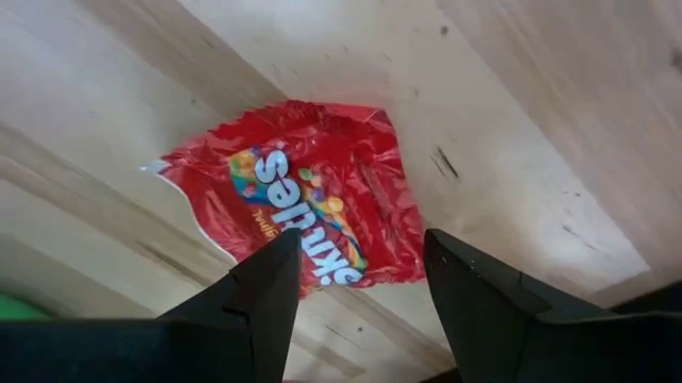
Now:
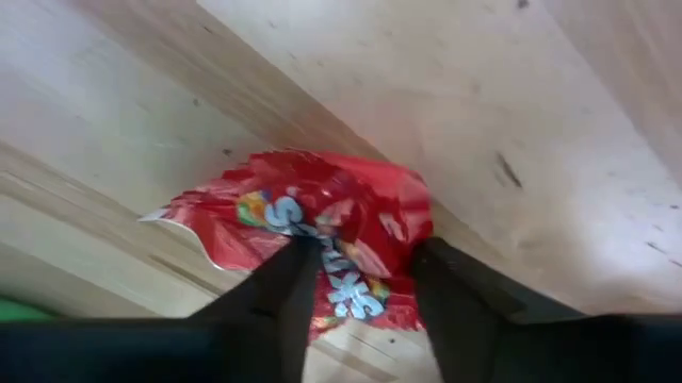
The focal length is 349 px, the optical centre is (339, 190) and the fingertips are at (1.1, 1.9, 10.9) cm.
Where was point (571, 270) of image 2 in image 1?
[512, 251]
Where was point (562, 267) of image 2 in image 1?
[505, 248]
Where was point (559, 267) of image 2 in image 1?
[503, 248]
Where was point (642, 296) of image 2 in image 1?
[569, 277]
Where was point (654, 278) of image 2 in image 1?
[576, 259]
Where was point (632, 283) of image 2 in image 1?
[561, 264]
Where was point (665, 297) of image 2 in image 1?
[586, 277]
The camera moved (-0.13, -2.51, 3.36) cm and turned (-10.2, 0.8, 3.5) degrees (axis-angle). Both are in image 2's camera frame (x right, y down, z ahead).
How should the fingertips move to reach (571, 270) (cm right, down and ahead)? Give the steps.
Same point in image 1: (512, 251)
Lens distortion: small
Corrected for the turn = (512, 251) rotated by (10.2, -0.8, -3.5) degrees = (505, 178)
Parallax in y = 178 − 270 = -92 px
Pixels from centre = 178 − 190 = -12 px
Depth = (focal length × move down − pixels from centre × move ahead) / parallax = (349 × (-2.51) − (-12) × 3.36) / (-92) = (-875.99 − (-40.32)) / (-92) = -835.67 / (-92) = 9.1 cm
Right of the camera = (x − centre x) × depth / focal length = (571 − 339) × 9.1 / 349 = 6.0 cm
Down from the camera = (y − centre y) × depth / focal length = (270 − 190) × 9.1 / 349 = 2.1 cm
From the fingertips = (right, down, depth) − fingertips = (6.0, 2.1, 9.1) − (1.1, 1.9, 10.9) = (4.9, 0.2, -1.8) cm
Between the fingers? no
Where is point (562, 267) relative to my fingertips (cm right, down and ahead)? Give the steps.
Same point in image 1: (505, 248)
Lens distortion: small
Corrected for the turn = (505, 248) rotated by (10.2, -0.8, -3.5) degrees = (499, 175)
Parallax in y = 175 − 267 = -92 px
Pixels from centre = 175 − 190 = -15 px
Depth = (focal length × move down − pixels from centre × move ahead) / parallax = (349 × (-2.51) − (-15) × 3.36) / (-92) = (-875.99 − (-50.4)) / (-92) = -825.59 / (-92) = 9.0 cm
Right of the camera = (x − centre x) × depth / focal length = (562 − 339) × 9.0 / 349 = 5.8 cm
Down from the camera = (y − centre y) × depth / focal length = (267 − 190) × 9.0 / 349 = 2.0 cm
From the fingertips = (right, down, depth) − fingertips = (5.8, 2.0, 9.0) − (1.1, 1.9, 10.9) = (4.7, 0.1, -1.9) cm
Between the fingers? maybe
